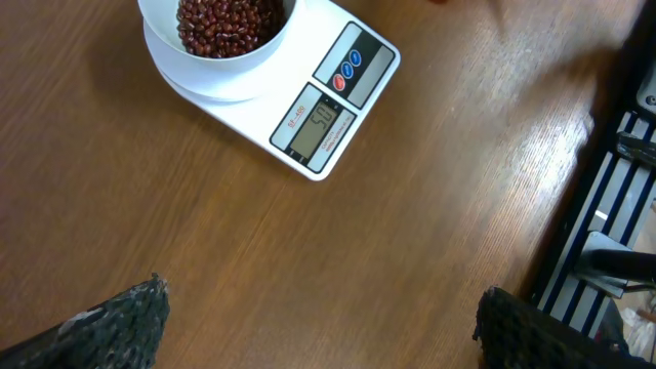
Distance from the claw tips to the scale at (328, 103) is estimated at 24.2 cm.
